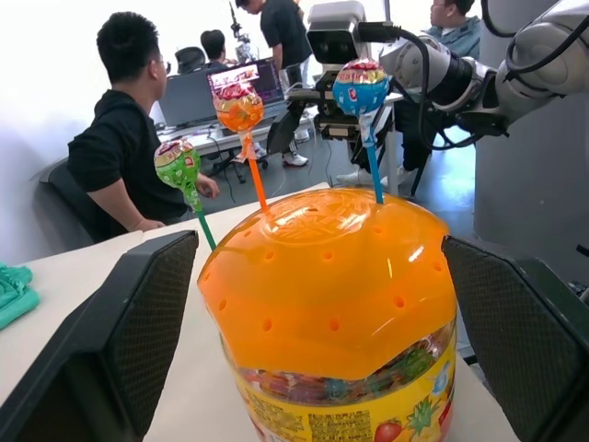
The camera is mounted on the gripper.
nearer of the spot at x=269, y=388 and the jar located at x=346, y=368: the jar located at x=346, y=368
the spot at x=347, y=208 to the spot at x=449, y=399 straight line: 12 cm
